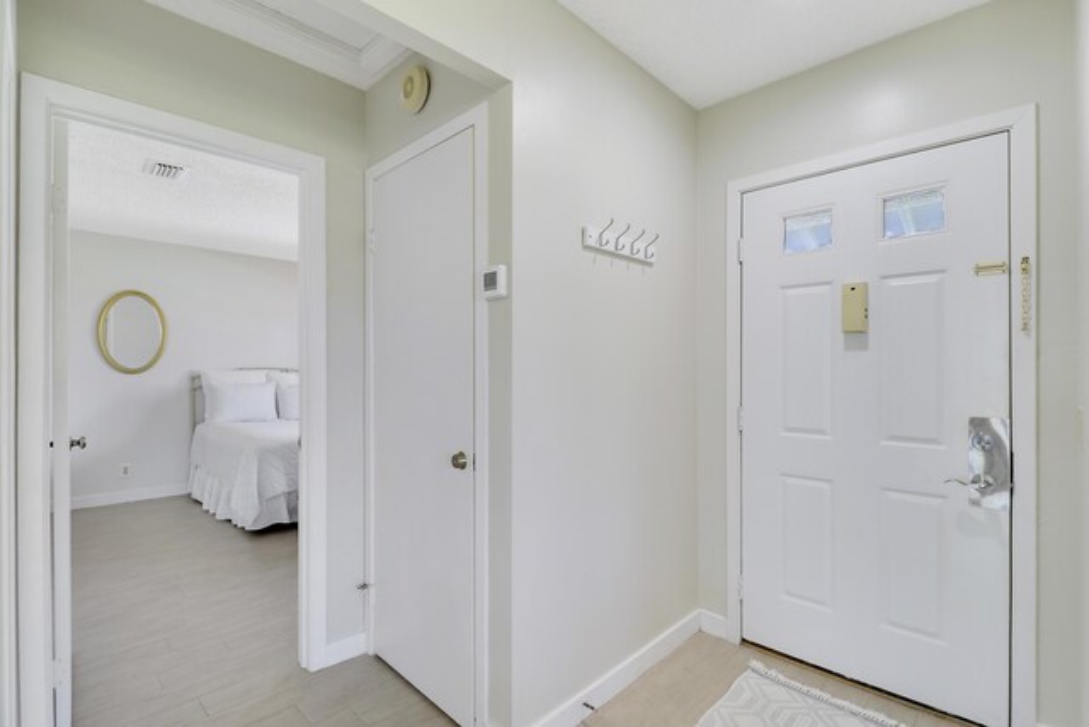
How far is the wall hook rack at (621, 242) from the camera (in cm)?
210.7
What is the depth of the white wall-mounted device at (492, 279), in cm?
174.0
